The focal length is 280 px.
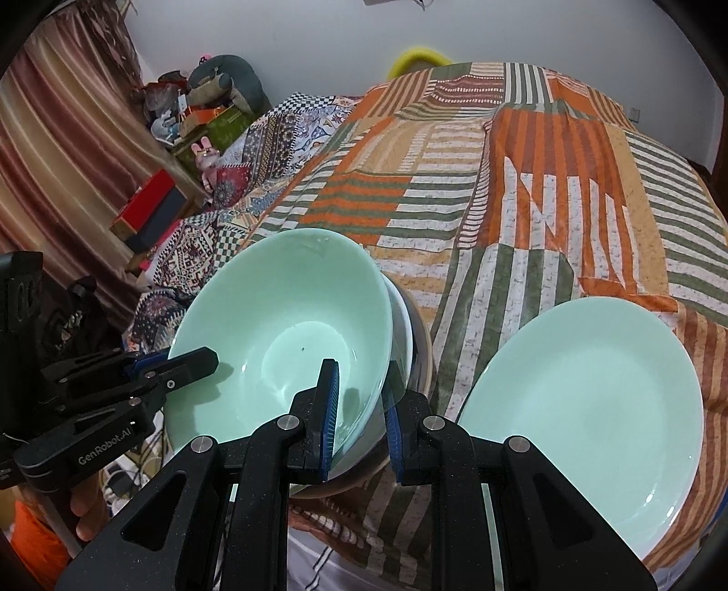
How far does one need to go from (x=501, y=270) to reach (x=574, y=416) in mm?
111

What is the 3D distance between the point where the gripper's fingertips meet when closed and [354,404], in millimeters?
17

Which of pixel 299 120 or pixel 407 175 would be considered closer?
pixel 407 175

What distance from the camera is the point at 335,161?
1.214 ft

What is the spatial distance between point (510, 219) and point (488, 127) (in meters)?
0.187

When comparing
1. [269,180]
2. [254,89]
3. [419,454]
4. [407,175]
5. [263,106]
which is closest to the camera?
[419,454]

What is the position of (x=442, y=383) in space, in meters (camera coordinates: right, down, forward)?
(0.055, 0.052, 0.169)

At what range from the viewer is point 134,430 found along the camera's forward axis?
3.55 inches

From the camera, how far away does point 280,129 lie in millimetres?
775

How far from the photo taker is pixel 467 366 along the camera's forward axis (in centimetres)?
16.6

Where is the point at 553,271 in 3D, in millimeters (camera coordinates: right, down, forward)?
(133, -21, 157)

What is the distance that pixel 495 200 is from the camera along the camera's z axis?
0.208 m

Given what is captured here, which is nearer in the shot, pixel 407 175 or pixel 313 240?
pixel 313 240

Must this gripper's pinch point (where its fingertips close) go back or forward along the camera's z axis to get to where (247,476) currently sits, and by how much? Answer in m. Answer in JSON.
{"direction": "back", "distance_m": 0.074}

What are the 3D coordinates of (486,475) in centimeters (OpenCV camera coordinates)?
(3.6, 4.9, 6.2)

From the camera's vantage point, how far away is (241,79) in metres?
1.108

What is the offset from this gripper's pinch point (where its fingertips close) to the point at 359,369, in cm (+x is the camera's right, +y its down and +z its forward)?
(0.1, -0.2, 1.3)

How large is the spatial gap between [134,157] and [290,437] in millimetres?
1845

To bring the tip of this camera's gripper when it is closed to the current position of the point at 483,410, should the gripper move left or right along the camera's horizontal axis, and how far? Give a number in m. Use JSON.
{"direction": "right", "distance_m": 0.068}

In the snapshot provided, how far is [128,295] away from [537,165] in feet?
5.805

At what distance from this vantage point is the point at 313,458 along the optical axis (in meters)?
0.067

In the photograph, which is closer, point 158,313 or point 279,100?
point 158,313

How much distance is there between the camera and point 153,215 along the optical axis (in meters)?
0.785

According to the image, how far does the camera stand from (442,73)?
1.708 feet

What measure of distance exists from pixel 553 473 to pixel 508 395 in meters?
0.094

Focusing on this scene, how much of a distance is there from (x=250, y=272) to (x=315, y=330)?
58 mm

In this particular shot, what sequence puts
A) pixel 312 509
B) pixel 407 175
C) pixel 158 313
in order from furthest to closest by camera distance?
pixel 158 313 → pixel 407 175 → pixel 312 509
